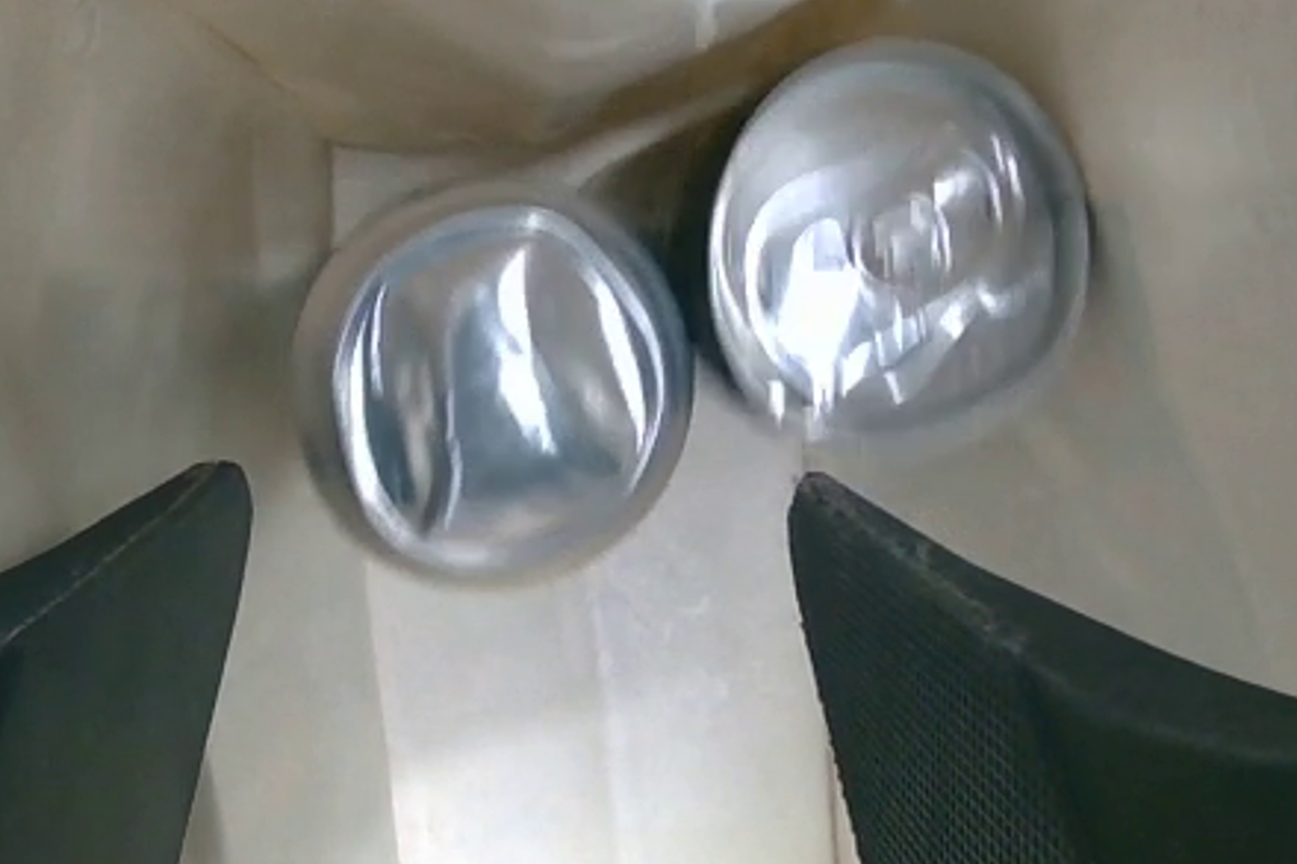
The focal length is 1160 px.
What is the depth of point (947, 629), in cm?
9.2
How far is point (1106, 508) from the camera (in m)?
0.187
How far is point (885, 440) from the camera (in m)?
0.159
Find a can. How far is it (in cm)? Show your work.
Location: (900, 237)
Edge pixels: (899, 42), (899, 452)
Span in pixels = 452 - 42 = 410 px
Real span: about 5.5 cm
Depth = focal length * real span / span in pixels = 1160 * 5.5 / 410 = 15.6 cm
